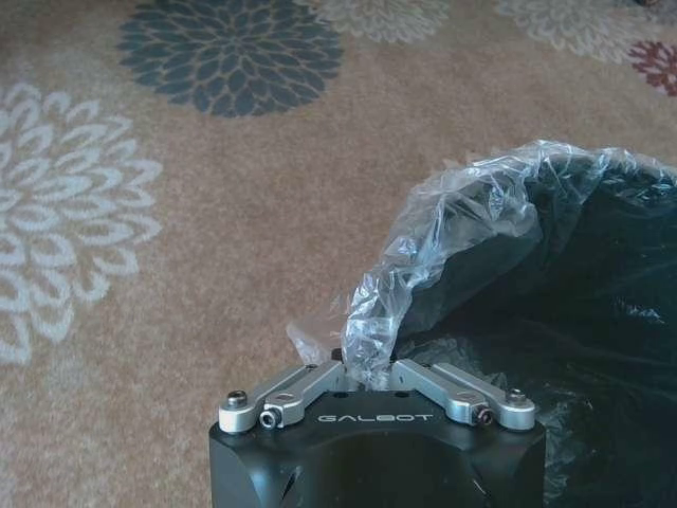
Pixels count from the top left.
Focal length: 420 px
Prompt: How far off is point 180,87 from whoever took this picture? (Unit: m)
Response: 0.642 m

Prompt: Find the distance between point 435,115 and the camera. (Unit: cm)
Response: 70.0 cm

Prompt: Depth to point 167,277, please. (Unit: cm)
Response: 48.5 cm

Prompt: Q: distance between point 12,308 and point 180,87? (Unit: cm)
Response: 39.0 cm

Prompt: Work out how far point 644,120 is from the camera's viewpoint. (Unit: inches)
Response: 31.0 in

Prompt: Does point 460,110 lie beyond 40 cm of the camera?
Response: yes

